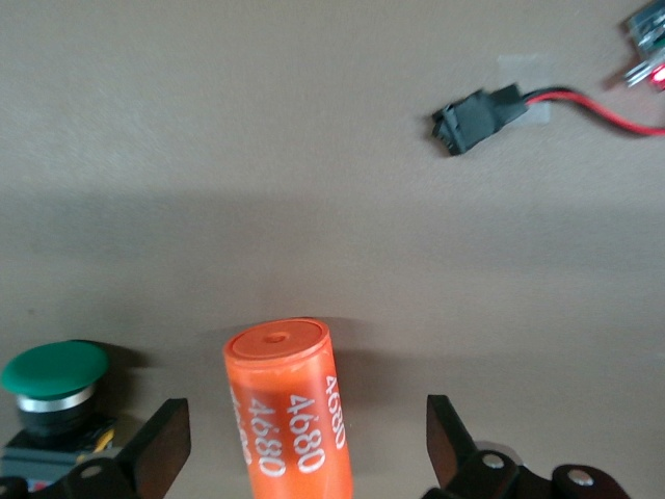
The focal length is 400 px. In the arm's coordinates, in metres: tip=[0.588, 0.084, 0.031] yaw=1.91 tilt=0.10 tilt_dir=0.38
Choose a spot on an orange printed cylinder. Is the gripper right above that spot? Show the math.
Orange printed cylinder: at (287, 404)
Where the gripper would land: (310, 406)
Gap right in the image ≈ -0.007 m
Gap up in the image ≈ 0.006 m
Image right, in the arm's axes = (cos(yaw), sin(yaw)) = (cos(1.91), sin(1.91)) = (-0.333, 0.943)
Image up, in the arm's axes = (-sin(yaw), cos(yaw)) = (-0.943, -0.333)
Move = gap right · image right + gap up · image up = -0.007 · (-0.333, 0.943) + 0.006 · (-0.943, -0.333) = (-0.003, -0.009) m
Goal = tip + move = (0.588, 0.084) + (-0.003, -0.009) = (0.585, 0.075) m
Length of the move = √((-0.003)² + (-0.009)²) = 0.009 m
Lined up (within 0.02 m)? 0.009 < 0.02, so yes
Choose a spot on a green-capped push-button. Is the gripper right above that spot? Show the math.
Green-capped push-button: at (53, 389)
Where the gripper would land: (310, 406)
Gap right in the image ≈ -0.112 m
Gap up in the image ≈ 0.004 m
Image right, in the arm's axes = (cos(yaw), sin(yaw)) = (cos(1.91), sin(1.91)) = (-0.333, 0.943)
Image up, in the arm's axes = (-sin(yaw), cos(yaw)) = (-0.943, -0.333)
Move = gap right · image right + gap up · image up = -0.112 · (-0.333, 0.943) + 0.004 · (-0.943, -0.333) = (0.034, -0.107) m
Goal = tip + move = (0.588, 0.084) + (0.034, -0.107) = (0.622, -0.023) m
Length of the move = √(0.034² + (-0.107)²) = 0.112 m
Lined up (within 0.02 m)? 0.112 ≥ 0.02, so no
